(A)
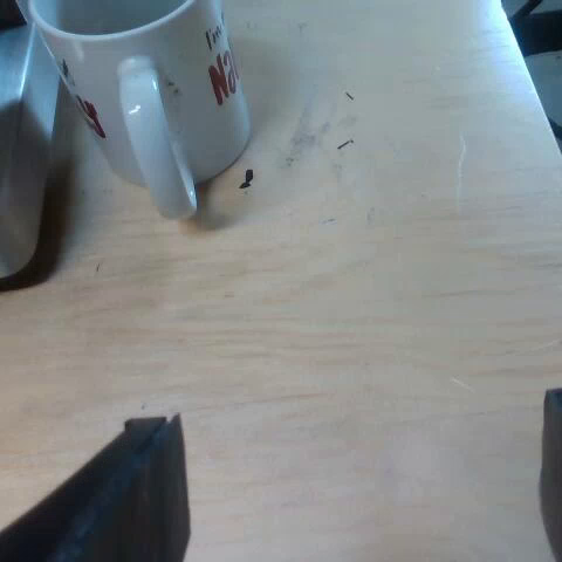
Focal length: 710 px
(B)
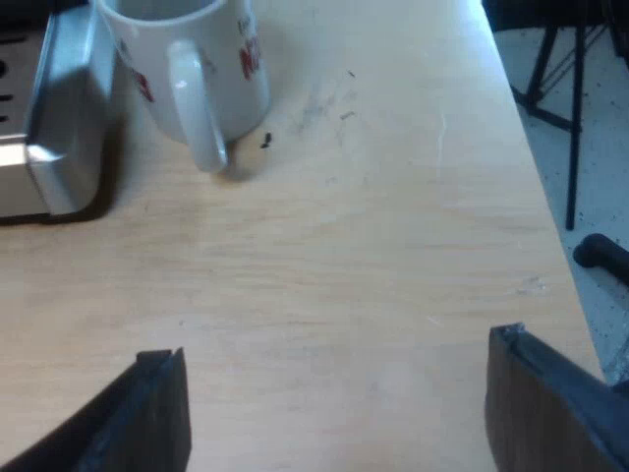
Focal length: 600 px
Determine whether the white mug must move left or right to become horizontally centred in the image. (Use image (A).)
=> right
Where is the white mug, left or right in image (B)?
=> left
